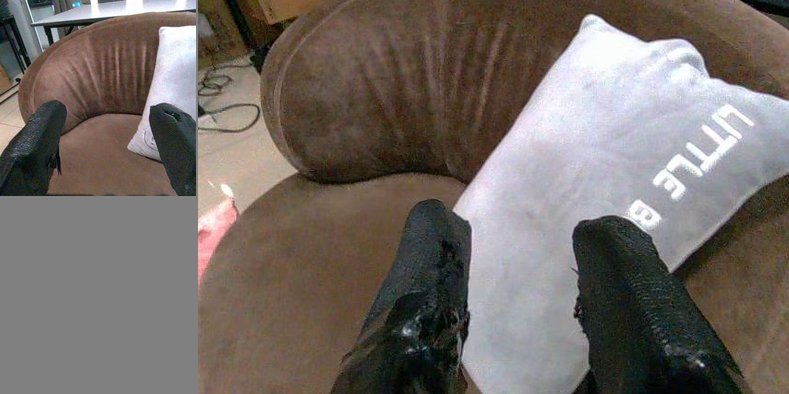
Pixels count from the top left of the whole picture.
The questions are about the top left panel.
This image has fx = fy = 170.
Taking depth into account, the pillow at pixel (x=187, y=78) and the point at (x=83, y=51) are 39.1 centimetres apart.
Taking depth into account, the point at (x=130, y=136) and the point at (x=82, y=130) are 19.4 centimetres apart.
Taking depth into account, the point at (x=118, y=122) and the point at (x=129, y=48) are 29.0 centimetres apart.
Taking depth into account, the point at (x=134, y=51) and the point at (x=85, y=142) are 38.1 centimetres apart.
